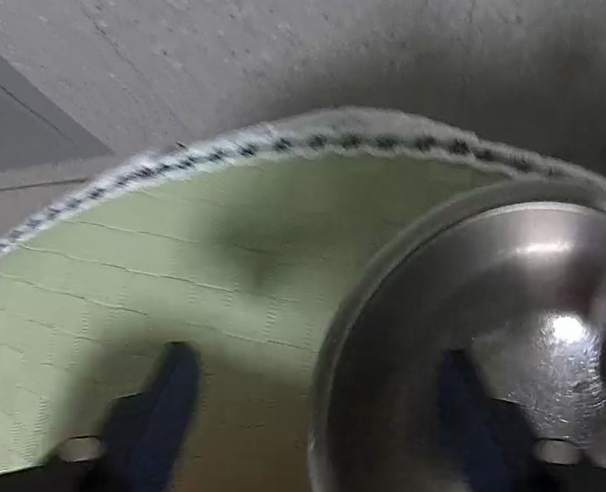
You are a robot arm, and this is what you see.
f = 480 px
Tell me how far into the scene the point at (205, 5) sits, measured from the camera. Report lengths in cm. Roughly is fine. It's 71 centimetres away.
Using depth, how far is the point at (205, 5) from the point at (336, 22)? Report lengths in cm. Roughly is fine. About 22 centimetres.
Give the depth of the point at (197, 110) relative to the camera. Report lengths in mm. Maybe 1036 millimetres.
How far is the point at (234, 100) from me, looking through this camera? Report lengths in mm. Somewhere near 994 millimetres.
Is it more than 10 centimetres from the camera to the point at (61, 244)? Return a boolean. True
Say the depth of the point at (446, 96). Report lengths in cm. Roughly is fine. That's 91 centimetres.
